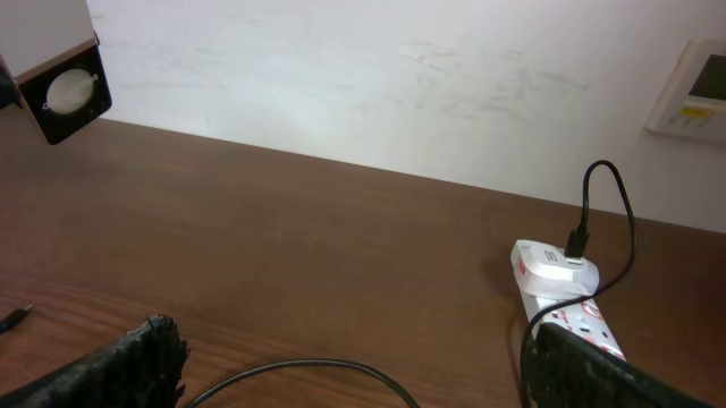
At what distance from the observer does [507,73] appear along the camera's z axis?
52.9 cm

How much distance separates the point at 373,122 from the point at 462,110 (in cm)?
13.9

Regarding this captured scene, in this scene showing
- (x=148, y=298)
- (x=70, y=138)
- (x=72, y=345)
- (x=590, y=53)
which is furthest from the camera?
(x=70, y=138)

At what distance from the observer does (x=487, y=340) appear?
32.5 cm

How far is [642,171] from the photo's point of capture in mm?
562

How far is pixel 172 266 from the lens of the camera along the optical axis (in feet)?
1.171

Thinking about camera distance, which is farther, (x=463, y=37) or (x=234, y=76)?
(x=234, y=76)

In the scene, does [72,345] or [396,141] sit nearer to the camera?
[72,345]

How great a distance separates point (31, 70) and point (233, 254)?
220 millimetres

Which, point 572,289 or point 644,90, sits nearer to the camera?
point 572,289

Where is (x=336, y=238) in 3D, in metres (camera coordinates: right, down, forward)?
(-0.028, 0.042, 0.436)

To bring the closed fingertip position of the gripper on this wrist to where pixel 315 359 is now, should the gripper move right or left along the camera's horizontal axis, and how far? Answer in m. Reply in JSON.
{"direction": "left", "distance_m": 0.034}

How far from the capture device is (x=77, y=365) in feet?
0.217

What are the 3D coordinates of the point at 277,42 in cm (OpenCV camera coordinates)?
(-12.6, -24.6, 56.1)

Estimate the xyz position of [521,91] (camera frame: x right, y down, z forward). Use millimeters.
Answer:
(237, -164, 537)

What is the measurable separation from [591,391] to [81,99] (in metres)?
0.408

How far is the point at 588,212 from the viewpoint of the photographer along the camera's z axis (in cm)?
58.3

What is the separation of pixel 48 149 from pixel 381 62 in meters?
0.511

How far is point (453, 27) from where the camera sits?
1.685 ft

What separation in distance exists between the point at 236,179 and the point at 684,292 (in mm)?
585

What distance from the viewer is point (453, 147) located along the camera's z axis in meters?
0.594

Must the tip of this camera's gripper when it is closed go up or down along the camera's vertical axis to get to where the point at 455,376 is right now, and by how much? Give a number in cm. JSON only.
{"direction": "down", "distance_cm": 10.3}

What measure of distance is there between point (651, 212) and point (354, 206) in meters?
0.488

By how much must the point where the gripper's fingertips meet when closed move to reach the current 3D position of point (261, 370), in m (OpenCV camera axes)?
(-0.073, 0.089, 0.177)

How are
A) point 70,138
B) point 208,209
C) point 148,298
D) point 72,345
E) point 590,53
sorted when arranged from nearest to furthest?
1. point 72,345
2. point 148,298
3. point 208,209
4. point 590,53
5. point 70,138

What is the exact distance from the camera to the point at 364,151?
24.43 inches

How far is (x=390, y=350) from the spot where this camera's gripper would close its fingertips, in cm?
22.8
